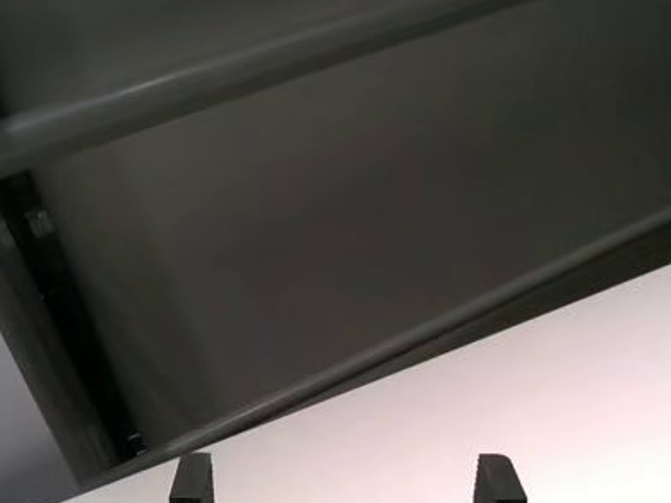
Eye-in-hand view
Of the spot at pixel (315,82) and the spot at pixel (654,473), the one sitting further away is the spot at pixel (315,82).
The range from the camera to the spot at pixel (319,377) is 76.3 cm.
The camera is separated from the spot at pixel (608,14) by 105.8 cm.
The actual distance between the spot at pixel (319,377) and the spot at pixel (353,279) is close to 21.8 cm.
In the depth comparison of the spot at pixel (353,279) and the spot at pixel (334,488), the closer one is the spot at pixel (334,488).
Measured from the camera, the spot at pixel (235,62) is 64.6 cm away.
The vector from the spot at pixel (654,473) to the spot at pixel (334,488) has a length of 16.6 cm.
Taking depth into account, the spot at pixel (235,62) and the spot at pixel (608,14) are 68.1 cm apart.
